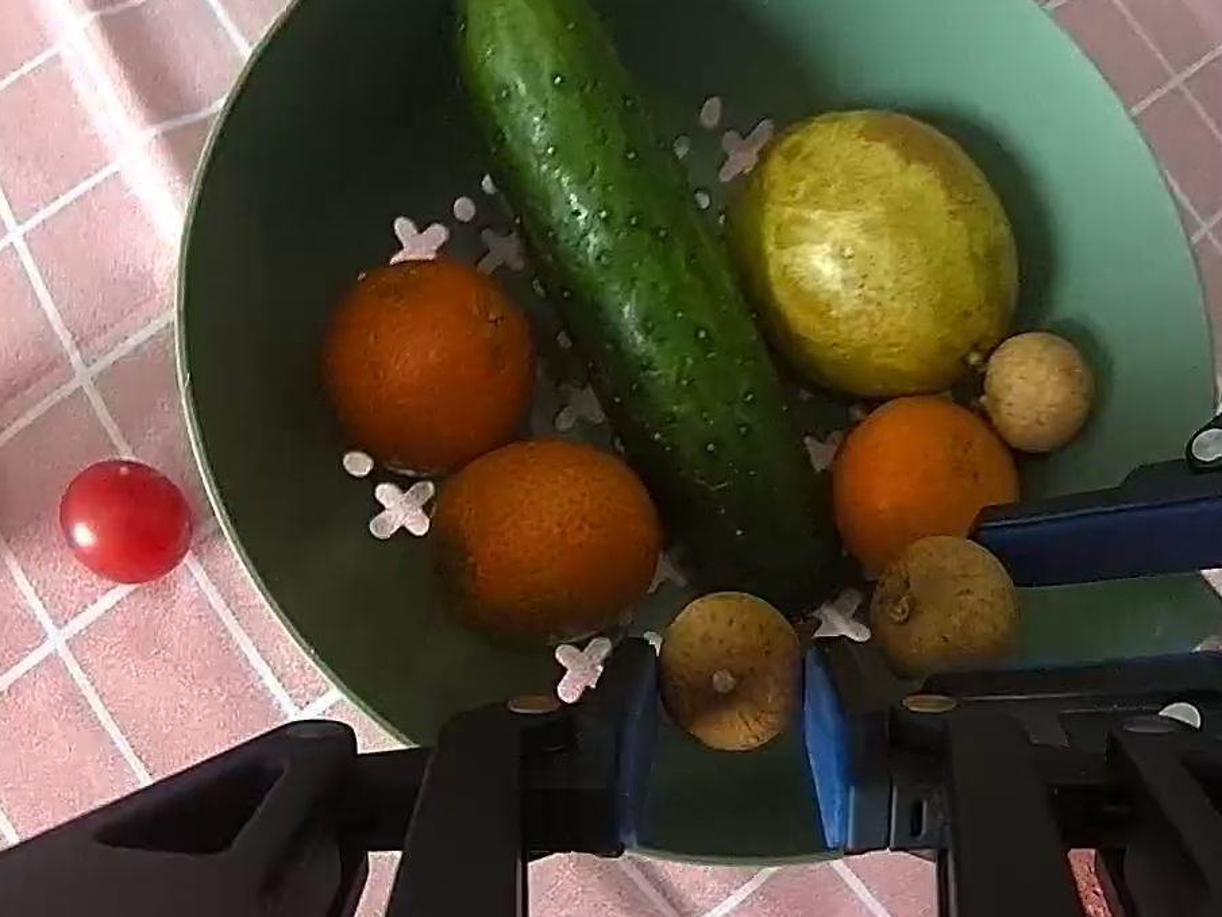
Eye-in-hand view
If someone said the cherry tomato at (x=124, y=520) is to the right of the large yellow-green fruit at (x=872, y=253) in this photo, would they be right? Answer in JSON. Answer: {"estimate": "no"}
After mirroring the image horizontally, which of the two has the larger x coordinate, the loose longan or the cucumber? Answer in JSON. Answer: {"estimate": "the cucumber"}
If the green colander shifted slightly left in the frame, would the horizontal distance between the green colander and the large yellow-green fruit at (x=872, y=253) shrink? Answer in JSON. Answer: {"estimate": "no"}
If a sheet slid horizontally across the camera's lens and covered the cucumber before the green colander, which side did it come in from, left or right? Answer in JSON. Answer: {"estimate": "right"}
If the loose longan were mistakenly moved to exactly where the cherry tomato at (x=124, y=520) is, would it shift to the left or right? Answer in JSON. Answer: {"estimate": "left"}
